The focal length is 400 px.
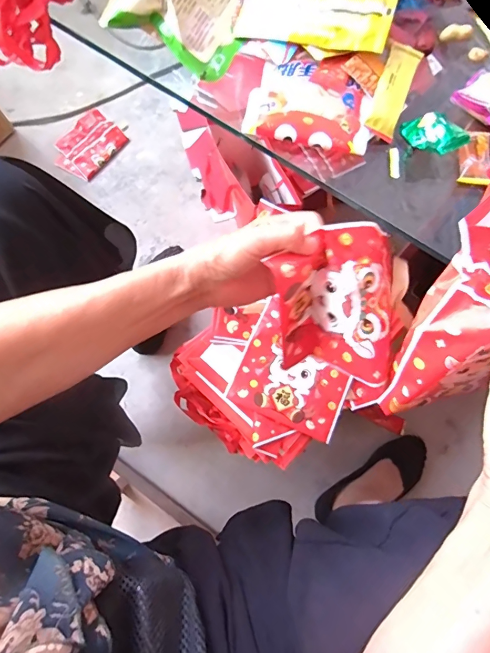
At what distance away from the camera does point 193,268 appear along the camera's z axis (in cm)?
33.9

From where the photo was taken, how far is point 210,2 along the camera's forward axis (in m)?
0.412

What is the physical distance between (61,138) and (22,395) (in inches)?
33.70

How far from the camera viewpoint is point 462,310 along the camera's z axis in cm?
28.2

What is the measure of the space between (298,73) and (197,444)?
623 mm

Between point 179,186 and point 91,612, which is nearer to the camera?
point 91,612

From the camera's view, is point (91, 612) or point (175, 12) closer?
point (91, 612)

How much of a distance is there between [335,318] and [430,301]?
0.085 m

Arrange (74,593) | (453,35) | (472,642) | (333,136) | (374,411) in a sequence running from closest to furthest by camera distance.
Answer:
(472,642) → (74,593) → (333,136) → (453,35) → (374,411)

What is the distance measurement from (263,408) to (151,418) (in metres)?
0.336

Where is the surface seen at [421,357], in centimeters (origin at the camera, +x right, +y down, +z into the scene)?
(14.2, 2.5, 32.1)

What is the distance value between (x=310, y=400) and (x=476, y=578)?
302mm

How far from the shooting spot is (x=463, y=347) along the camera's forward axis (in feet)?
0.945

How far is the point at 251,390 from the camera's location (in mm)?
531

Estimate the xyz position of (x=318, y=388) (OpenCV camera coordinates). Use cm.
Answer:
(9.8, 8.3, 53.7)

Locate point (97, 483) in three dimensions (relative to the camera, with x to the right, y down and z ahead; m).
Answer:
(-0.159, 0.169, 0.430)

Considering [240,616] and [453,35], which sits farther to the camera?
[453,35]

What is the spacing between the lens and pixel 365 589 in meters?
0.315

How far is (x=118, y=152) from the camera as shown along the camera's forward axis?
958mm

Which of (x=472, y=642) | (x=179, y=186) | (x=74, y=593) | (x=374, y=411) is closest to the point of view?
(x=472, y=642)

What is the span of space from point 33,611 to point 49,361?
15.6cm

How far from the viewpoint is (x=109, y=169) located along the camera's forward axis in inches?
37.25

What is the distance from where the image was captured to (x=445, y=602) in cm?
24.2
